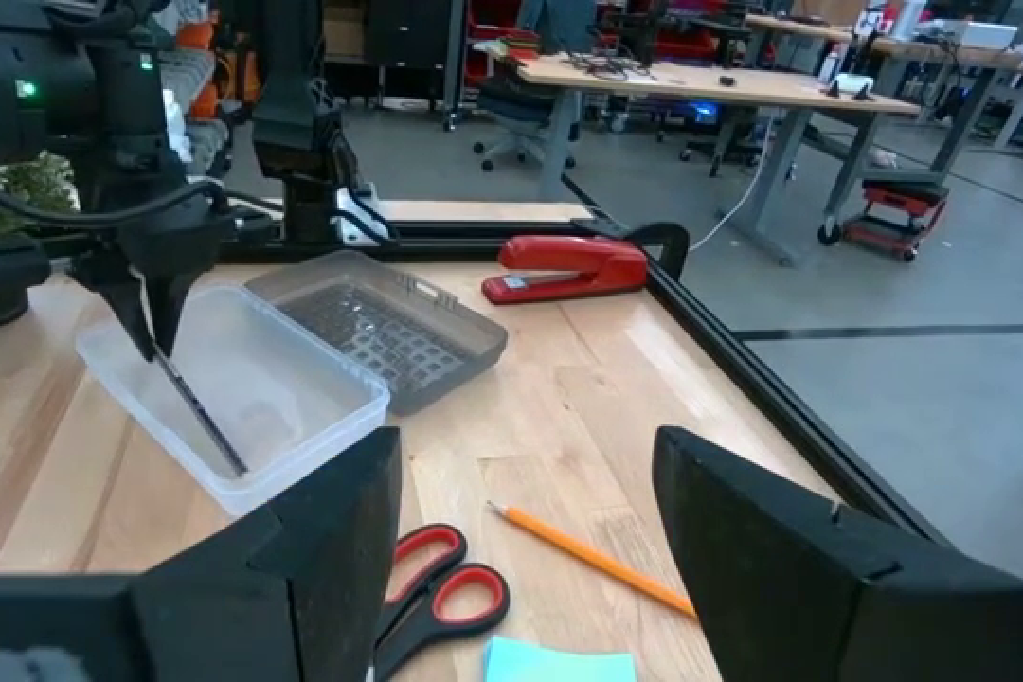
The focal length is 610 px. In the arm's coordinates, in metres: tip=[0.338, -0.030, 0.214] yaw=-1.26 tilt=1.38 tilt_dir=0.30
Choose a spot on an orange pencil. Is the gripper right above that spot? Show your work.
Orange pencil: at (588, 557)
Spot straight below the gripper: below the picture
Error right in the picture ≈ 0.081 m
Error up in the picture ≈ 0.160 m
Picture right, in the arm's axes = (cos(yaw), sin(yaw)) = (cos(-1.26), sin(-1.26)) = (0.306, -0.952)
Picture up, in the arm's axes = (-sin(yaw), cos(yaw)) = (0.952, 0.306)
Move = error right * picture right + error up * picture up = 0.081 * (0.306, -0.952) + 0.160 * (0.952, 0.306) = (0.177, -0.028) m
New position = tip + move = (0.338, -0.030) + (0.177, -0.028) = (0.515, -0.058) m
Distance to move = sqrt(0.177^2 + (-0.028)^2) = 0.179 m
Lined up (within 0.02 m)? 0.179 >= 0.02, so no
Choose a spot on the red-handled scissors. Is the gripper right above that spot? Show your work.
Red-handled scissors: at (434, 588)
Spot straight below the gripper: below the picture
Error right in the picture ≈ -0.010 m
Error up in the picture ≈ 0.130 m
Picture right, in the arm's axes = (cos(yaw), sin(yaw)) = (cos(-1.26), sin(-1.26)) = (0.306, -0.952)
Picture up, in the arm's axes = (-sin(yaw), cos(yaw)) = (0.952, 0.306)
Move = error right * picture right + error up * picture up = -0.010 * (0.306, -0.952) + 0.130 * (0.952, 0.306) = (0.121, 0.049) m
New position = tip + move = (0.338, -0.030) + (0.121, 0.049) = (0.459, 0.019) m
Distance to move = sqrt(0.121^2 + 0.049^2) = 0.131 m
Lined up (within 0.02 m)? 0.131 >= 0.02, so no
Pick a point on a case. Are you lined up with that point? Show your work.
Case: at (237, 410)
Spot straight below the gripper: below the picture
Error right in the picture ≈ -0.159 m
Error up in the picture ≈ 0.265 m
Picture right, in the arm's axes = (cos(yaw), sin(yaw)) = (cos(-1.26), sin(-1.26)) = (0.306, -0.952)
Picture up, in the arm's axes = (-sin(yaw), cos(yaw)) = (0.952, 0.306)
Move = error right * picture right + error up * picture up = -0.159 * (0.306, -0.952) + 0.265 * (0.952, 0.306) = (0.204, 0.232) m
New position = tip + move = (0.338, -0.030) + (0.204, 0.232) = (0.542, 0.202) m
Distance to move = sqrt(0.204^2 + 0.232^2) = 0.309 m
Lined up (within 0.02 m)? 0.309 >= 0.02, so no
